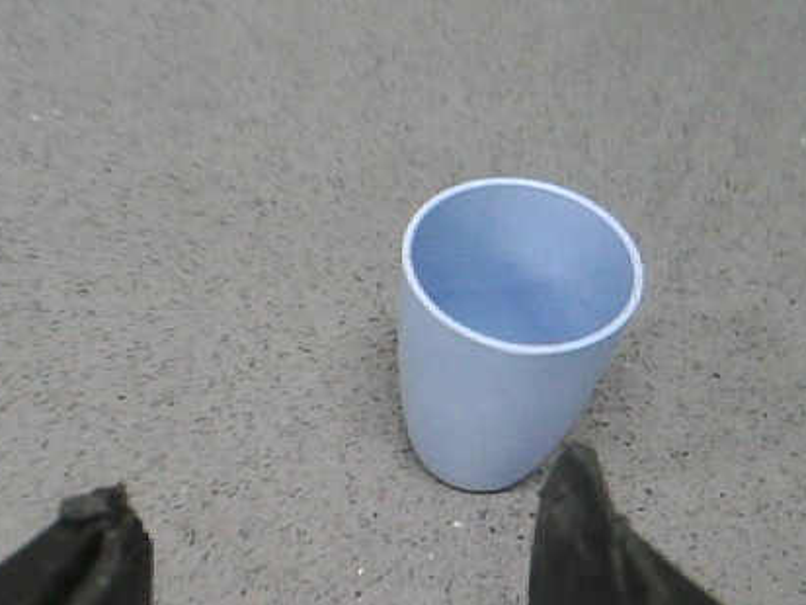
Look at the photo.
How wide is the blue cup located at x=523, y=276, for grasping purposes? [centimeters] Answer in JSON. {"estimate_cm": 7.2}
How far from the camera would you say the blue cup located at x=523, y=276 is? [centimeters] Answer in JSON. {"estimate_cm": 36.7}
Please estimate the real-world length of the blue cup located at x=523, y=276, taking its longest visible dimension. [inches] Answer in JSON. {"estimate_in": 4.5}
